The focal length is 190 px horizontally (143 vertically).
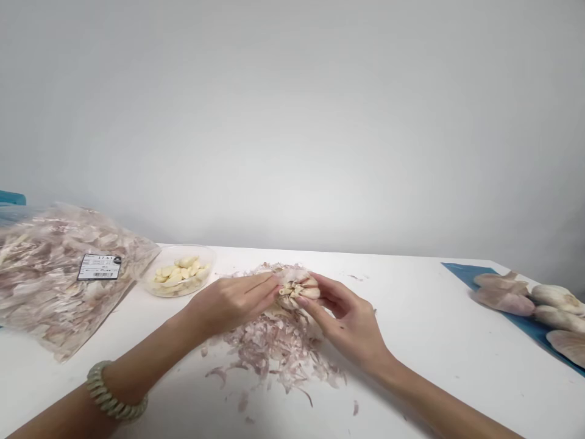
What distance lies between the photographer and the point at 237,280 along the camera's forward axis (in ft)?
0.676

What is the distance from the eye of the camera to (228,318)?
18.2 cm

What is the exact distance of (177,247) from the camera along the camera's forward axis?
17.66 inches

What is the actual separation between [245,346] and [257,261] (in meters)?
0.219

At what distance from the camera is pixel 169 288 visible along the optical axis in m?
0.280

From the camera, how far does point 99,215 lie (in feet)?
0.995

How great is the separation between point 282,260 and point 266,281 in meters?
0.234

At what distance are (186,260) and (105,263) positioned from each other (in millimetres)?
114

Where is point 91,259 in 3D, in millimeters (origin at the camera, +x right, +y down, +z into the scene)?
(-281, 75, 231)

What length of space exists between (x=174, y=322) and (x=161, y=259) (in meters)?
0.270

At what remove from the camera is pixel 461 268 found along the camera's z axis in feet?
1.767

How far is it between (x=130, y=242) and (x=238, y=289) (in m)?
0.259

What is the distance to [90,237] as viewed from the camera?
9.63 inches

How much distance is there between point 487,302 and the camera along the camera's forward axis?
15.66 inches

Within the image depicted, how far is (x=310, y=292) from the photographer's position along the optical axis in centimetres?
24.3

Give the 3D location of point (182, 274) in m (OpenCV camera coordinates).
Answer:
(-0.185, 0.124, 0.300)

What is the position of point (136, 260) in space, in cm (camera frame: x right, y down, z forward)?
(-27.2, 9.5, 30.1)

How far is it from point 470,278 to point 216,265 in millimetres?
570
